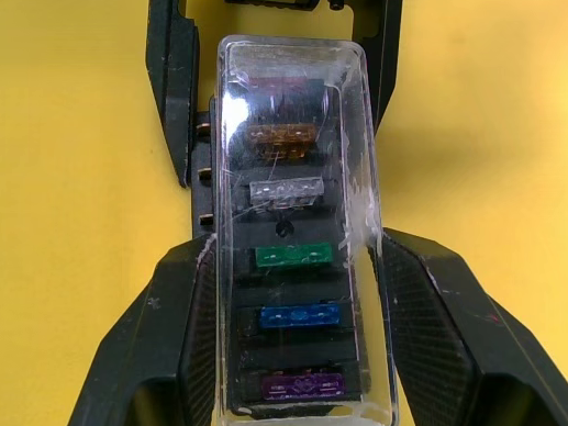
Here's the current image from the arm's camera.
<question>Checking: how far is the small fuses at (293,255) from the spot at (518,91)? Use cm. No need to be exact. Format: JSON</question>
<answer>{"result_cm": 13}</answer>
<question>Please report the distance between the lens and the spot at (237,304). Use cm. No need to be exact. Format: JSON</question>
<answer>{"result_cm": 10}</answer>
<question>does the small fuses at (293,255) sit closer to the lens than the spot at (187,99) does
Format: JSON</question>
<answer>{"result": true}</answer>
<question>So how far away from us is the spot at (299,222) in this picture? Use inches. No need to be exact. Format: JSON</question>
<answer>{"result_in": 4}</answer>
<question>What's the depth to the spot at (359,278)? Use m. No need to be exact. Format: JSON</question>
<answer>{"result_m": 0.10}</answer>
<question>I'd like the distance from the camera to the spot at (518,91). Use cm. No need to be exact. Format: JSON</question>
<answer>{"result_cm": 18}</answer>
